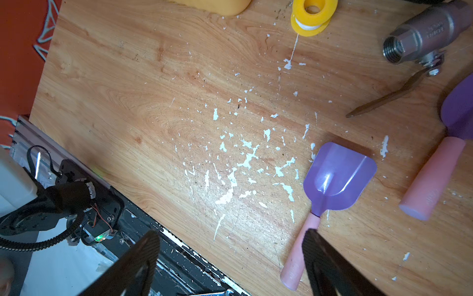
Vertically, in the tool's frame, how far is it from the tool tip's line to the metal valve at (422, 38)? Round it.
10cm up.
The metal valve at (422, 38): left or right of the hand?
Right.
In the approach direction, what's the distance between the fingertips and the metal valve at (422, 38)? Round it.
16cm.
